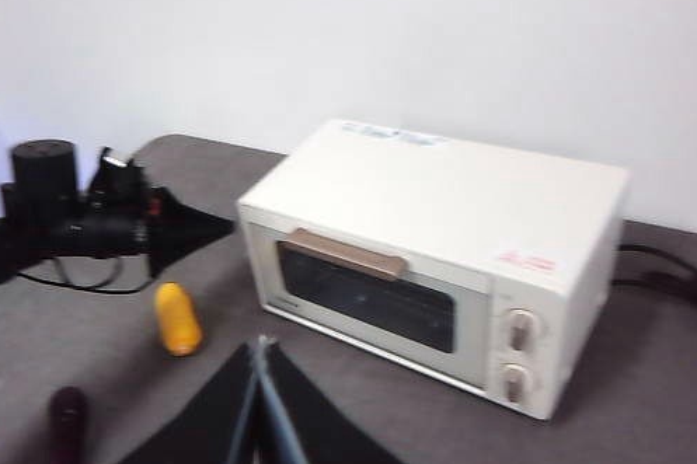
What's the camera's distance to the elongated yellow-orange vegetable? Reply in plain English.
That's 81.6 cm.
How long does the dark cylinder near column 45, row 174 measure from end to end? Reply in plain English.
Estimated 8.6 cm.
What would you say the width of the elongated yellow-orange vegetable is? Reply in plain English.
About 4.7 cm across.
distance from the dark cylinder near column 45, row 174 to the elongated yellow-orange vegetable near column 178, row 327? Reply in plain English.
Around 28.4 cm.
